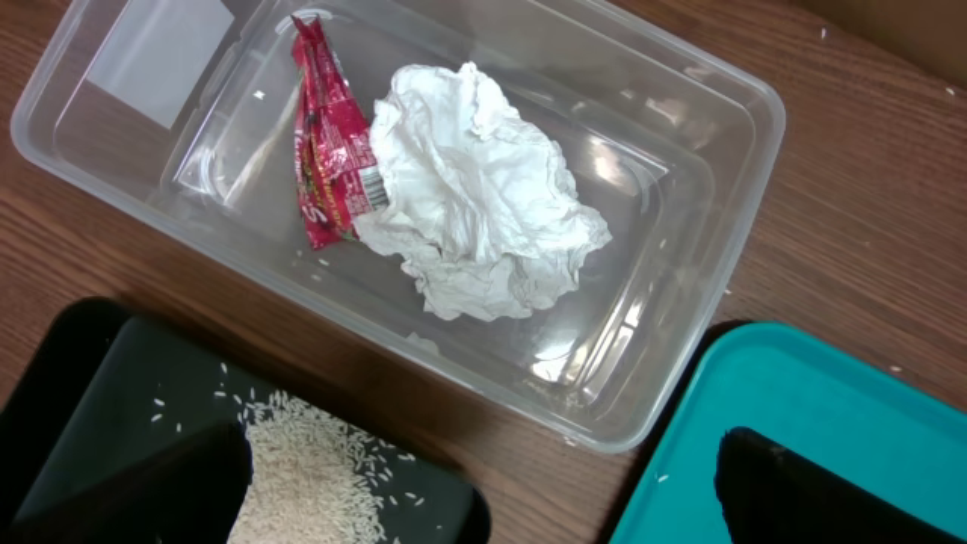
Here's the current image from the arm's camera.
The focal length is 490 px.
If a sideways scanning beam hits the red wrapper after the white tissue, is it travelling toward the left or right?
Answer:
Left.
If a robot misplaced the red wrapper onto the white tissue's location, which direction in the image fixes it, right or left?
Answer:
Left.
